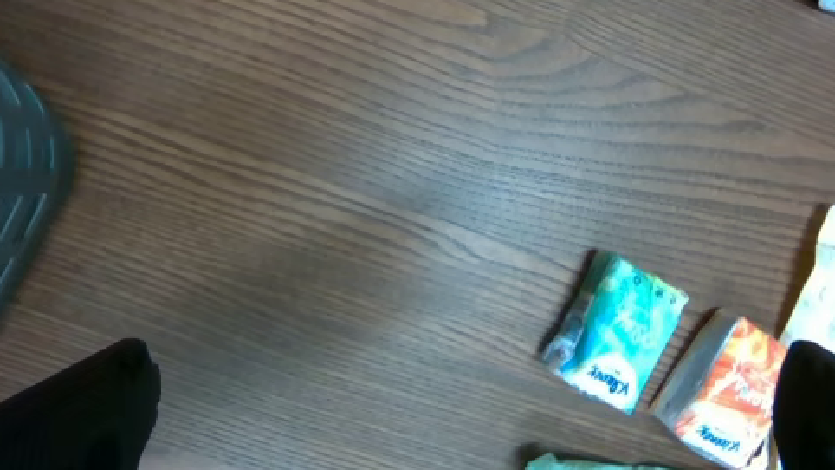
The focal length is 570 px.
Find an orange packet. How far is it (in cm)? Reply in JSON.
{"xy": [712, 403], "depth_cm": 30.7}
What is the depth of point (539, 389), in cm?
32.3
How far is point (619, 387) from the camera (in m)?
0.30
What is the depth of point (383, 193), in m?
0.32
